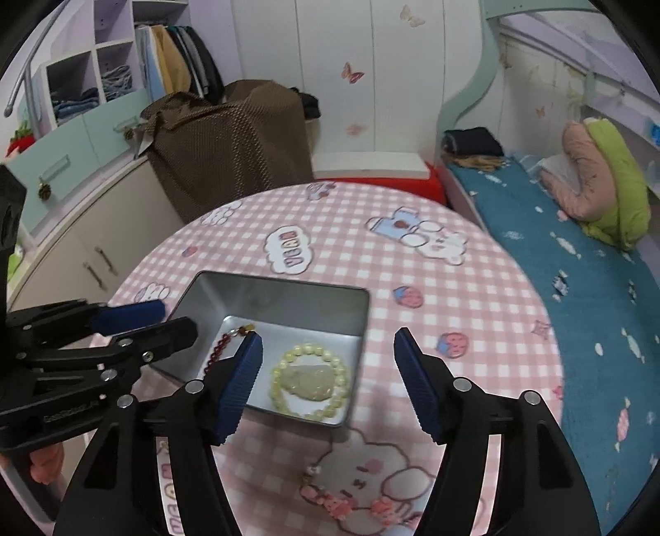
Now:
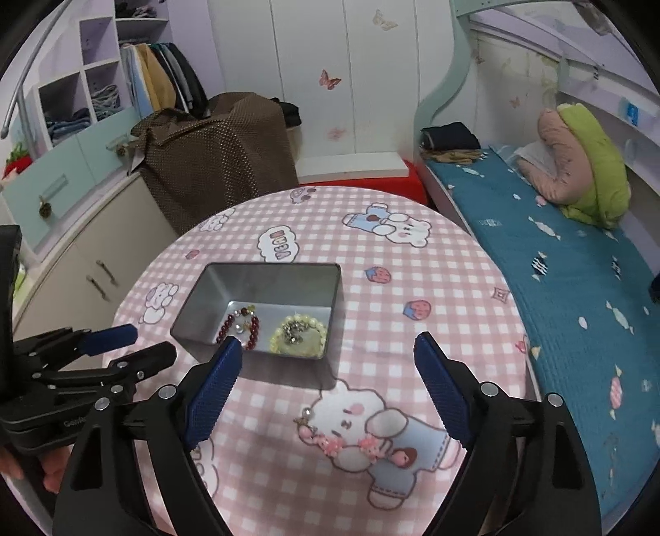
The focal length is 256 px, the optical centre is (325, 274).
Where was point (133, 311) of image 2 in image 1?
hidden
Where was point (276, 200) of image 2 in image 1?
[290, 194]
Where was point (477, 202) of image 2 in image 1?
[499, 212]
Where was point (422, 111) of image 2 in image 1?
[446, 112]
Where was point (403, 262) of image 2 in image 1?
[436, 282]
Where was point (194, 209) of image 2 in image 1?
[201, 198]
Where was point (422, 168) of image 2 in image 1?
[443, 171]
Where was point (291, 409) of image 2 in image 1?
[293, 460]
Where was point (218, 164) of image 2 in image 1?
[229, 152]
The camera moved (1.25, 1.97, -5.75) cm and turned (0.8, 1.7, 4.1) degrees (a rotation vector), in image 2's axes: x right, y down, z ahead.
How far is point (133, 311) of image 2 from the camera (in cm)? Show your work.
Same point in image 1: hidden, so can't triangulate
Depth by eye ≈ 31.2 cm
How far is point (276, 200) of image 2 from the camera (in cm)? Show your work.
Same point in image 1: (290, 194)
Lens distortion: small
Without the rotation = (290, 194) rotated by (-0.8, -1.7, -4.1) degrees = (277, 201)
Shift in x = 277 - 276 = 1 px, too small to triangulate
Depth by eye ≈ 47.5 cm
